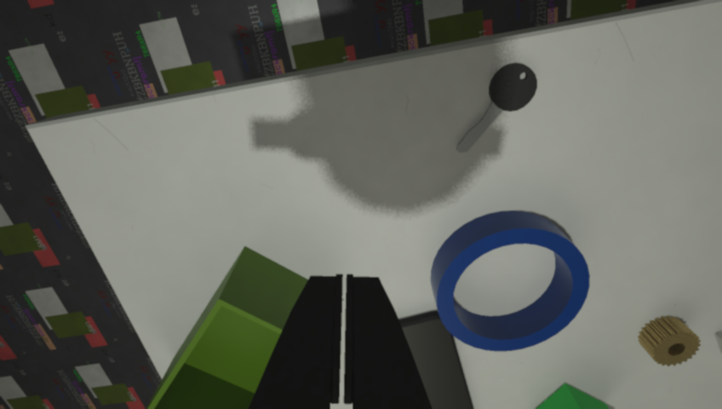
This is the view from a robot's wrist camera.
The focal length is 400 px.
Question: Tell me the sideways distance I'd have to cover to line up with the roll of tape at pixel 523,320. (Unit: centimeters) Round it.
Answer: 12 right

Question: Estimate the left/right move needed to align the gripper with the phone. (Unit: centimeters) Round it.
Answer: 7 right

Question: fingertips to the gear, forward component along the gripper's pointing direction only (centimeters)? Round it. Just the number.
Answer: 11

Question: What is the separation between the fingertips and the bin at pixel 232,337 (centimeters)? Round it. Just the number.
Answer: 22

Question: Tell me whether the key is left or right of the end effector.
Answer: right

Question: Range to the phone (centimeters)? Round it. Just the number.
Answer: 30

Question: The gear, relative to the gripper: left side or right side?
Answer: right

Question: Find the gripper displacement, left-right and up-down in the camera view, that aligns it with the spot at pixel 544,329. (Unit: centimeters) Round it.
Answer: 13 right / 12 down

